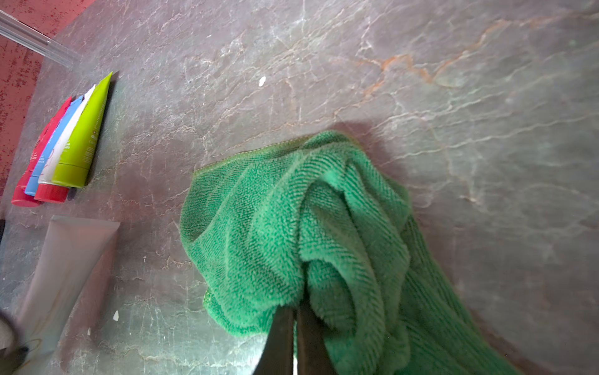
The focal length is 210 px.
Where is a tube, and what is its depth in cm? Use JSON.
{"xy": [73, 166], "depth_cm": 26.1}
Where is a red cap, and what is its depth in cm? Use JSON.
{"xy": [51, 193], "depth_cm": 26.9}
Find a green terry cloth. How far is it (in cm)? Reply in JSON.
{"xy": [294, 216], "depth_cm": 8.3}
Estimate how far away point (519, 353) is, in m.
0.082
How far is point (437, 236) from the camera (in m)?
0.100
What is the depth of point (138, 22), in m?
0.298
